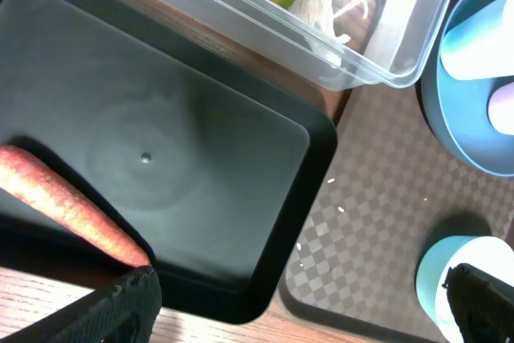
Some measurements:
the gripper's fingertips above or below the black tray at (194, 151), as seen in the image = below
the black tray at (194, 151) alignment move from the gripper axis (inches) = left 3.5, down 1.1
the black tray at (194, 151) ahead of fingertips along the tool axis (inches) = 6.8
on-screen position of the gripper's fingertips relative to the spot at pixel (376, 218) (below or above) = below
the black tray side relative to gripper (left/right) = left
